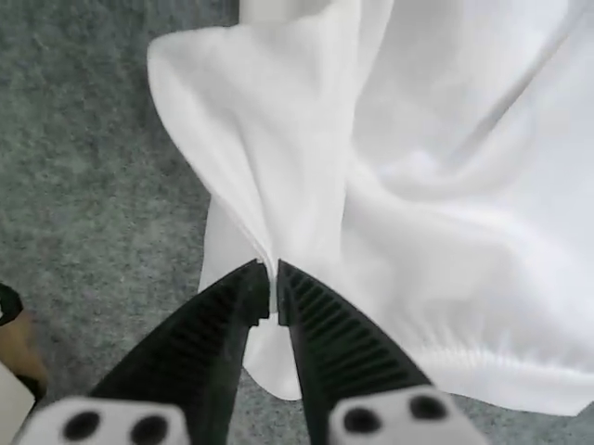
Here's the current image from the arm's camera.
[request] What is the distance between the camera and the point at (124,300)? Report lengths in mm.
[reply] Close to 179 mm.
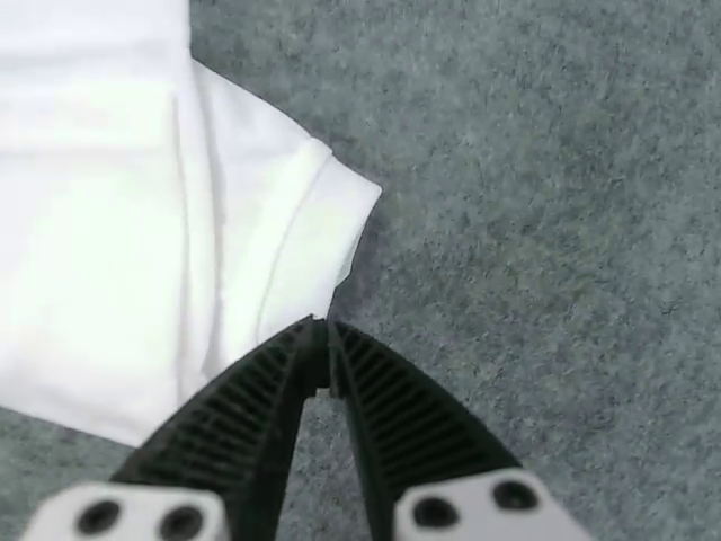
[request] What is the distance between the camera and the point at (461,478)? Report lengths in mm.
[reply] Close to 82 mm.
